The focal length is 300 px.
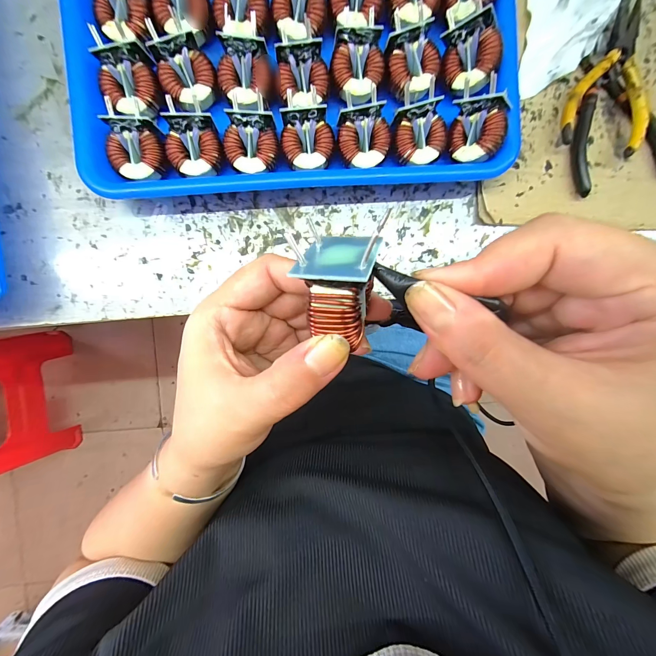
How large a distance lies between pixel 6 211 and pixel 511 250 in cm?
36.3

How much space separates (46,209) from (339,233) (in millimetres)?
243

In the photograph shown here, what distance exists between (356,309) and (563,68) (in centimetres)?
30.2

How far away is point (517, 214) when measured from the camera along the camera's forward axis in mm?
256

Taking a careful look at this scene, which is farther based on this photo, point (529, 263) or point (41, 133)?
point (41, 133)

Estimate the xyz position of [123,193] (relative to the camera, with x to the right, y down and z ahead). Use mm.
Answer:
(-152, -100, 220)

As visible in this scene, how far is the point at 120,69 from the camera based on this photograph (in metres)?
0.218

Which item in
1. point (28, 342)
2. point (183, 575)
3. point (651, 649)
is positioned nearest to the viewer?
point (651, 649)

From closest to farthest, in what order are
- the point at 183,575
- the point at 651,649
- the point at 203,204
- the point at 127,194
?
the point at 651,649 < the point at 183,575 < the point at 127,194 < the point at 203,204

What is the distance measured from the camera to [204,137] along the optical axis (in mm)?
224

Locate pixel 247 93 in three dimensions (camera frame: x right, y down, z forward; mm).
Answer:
(-62, -180, 228)

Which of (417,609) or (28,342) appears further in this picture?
(28,342)

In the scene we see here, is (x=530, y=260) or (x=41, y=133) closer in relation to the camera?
(x=530, y=260)

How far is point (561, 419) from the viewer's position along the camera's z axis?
9.2cm

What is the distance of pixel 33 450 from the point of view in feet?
2.864

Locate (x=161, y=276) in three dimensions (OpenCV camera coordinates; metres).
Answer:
(-0.140, -0.044, 0.251)

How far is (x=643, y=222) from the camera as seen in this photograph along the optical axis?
0.257 metres

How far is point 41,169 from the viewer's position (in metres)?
0.243

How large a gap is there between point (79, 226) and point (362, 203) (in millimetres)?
237

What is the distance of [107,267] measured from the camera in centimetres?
24.9

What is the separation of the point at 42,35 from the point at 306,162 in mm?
239

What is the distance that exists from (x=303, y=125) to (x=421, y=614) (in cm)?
31.1

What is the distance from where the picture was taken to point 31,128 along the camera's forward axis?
24.2cm
